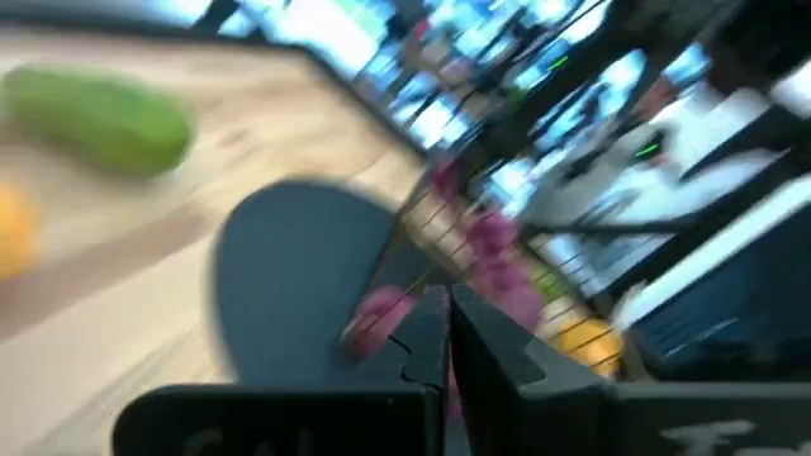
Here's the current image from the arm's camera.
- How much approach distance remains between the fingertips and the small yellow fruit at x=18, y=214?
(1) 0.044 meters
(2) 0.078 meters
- 2
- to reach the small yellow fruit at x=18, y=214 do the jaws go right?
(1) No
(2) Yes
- 1
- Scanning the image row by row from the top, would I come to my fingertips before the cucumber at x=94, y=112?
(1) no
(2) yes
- 1
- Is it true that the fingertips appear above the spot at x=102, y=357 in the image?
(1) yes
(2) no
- 1
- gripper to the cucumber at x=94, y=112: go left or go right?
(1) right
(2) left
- 2
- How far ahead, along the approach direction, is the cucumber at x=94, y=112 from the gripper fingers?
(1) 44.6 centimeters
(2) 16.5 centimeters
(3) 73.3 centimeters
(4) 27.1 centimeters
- 2
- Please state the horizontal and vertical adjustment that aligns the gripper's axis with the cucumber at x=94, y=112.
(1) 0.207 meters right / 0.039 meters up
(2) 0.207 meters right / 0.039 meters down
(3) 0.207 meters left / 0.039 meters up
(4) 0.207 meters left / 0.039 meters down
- 3
